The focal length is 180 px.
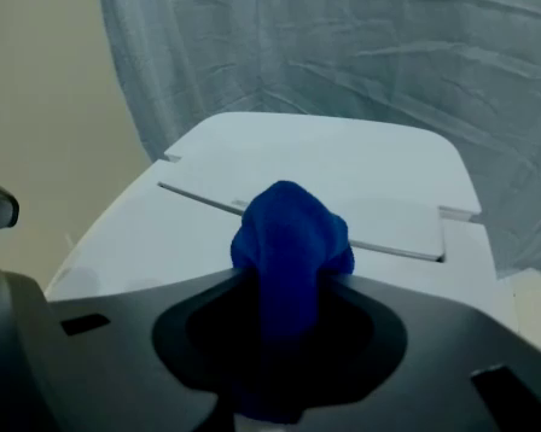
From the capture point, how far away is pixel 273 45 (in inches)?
9.97

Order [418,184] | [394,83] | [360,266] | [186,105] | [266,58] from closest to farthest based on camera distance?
[360,266] < [418,184] < [394,83] < [266,58] < [186,105]

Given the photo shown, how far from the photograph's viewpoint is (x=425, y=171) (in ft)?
0.488

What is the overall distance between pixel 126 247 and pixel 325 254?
18.5 cm

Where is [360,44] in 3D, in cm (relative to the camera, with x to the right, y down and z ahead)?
(14.7, -27.4, 19.2)

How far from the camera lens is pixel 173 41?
0.321 meters

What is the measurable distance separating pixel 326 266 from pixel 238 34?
0.438m

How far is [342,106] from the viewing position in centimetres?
29.0

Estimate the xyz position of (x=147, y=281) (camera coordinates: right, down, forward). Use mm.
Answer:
(-102, 58, 139)

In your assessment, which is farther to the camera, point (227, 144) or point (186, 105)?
point (186, 105)

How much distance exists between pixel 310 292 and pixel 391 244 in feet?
0.257

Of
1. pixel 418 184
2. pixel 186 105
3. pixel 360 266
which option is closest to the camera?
pixel 360 266

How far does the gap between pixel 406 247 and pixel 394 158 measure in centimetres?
10.5

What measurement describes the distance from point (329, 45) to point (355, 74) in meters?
0.070

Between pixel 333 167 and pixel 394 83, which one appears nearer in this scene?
pixel 333 167

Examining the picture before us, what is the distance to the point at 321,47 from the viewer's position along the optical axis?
0.224 meters

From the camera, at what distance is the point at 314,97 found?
30.2 cm

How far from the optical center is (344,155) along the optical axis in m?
0.183

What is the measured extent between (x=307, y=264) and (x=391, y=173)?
0.449 ft

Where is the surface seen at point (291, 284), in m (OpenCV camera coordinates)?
(0.010, 0.035, 0.094)

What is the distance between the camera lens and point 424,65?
0.553ft

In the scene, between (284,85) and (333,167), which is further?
(284,85)

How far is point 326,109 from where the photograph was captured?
1.015 ft
